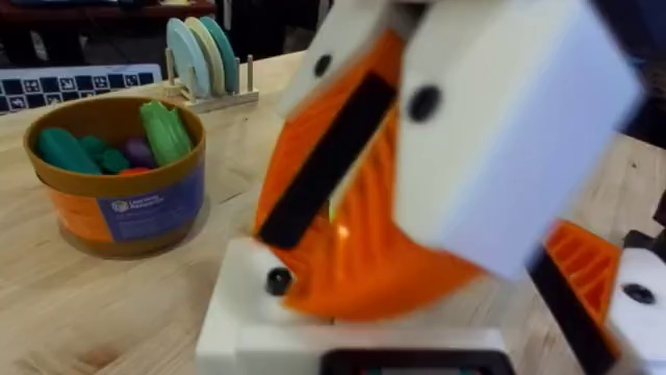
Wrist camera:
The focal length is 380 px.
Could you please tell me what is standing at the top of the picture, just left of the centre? A rack holding plates
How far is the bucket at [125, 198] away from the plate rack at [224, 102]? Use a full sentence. The plate rack at [224, 102] lies at a distance from the bucket at [125, 198] of about 33.7cm.
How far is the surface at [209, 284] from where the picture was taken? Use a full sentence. In camera coordinates, the surface at [209, 284] has a depth of 33.4cm.
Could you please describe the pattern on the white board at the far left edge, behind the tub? Black and white square markers
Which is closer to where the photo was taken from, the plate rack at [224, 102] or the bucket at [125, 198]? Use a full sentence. Of the plate rack at [224, 102] and the bucket at [125, 198], the camera is closer to the bucket.
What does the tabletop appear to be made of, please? Wood
